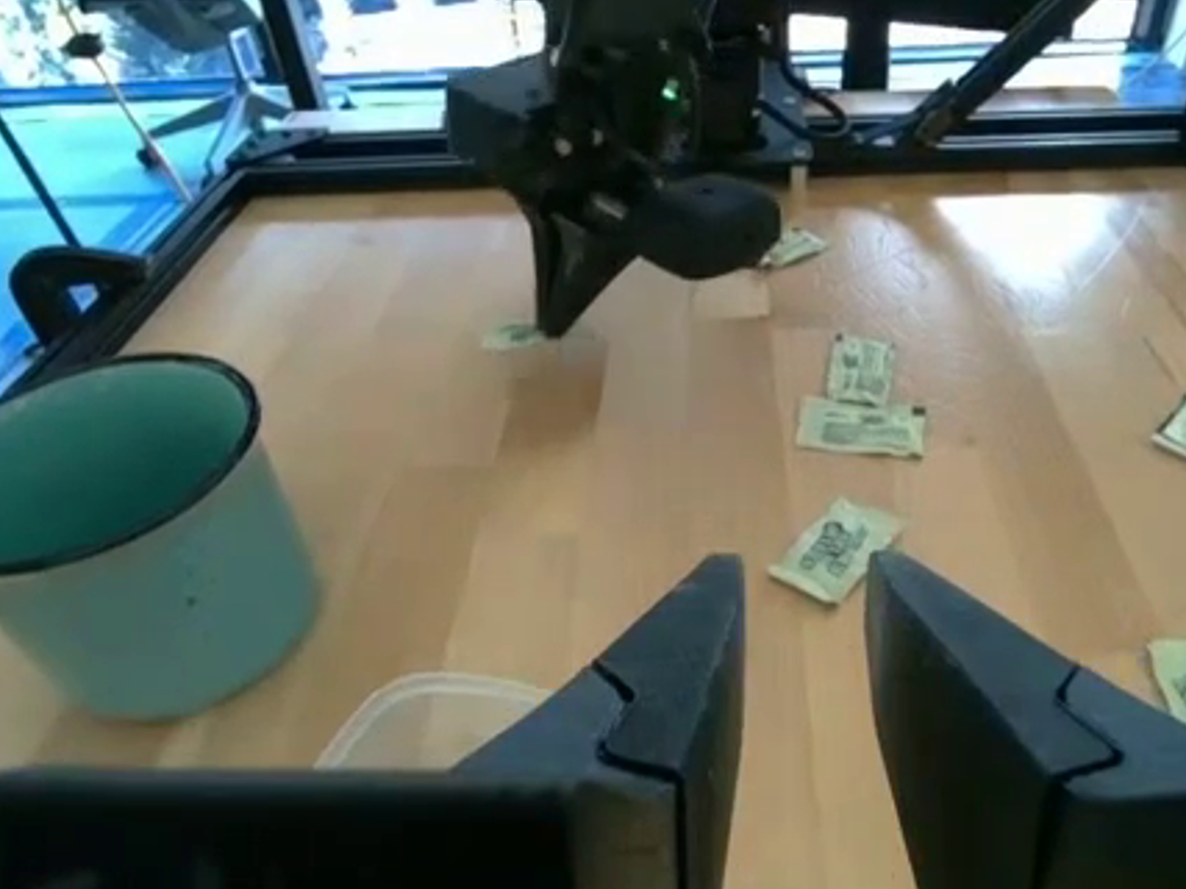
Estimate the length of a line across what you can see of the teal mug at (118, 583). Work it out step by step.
Actual size: about 13.1 cm
Endpoints: (41, 383), (169, 715)
Size in the image = sqrt((169 - 41)^2 + (715 - 383)^2) = 356 px
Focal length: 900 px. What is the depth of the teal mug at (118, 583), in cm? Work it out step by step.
Distance = focal length * actual size / size in the image = 900 * 13.1 / 356 = 33.1 cm
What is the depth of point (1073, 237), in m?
0.59
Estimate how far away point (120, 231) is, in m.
2.51
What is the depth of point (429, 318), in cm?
54.1
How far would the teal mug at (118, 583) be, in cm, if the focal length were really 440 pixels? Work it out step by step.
Distance = focal length * actual size / size in the image = 440 * 13.1 / 356 = 16.2 cm
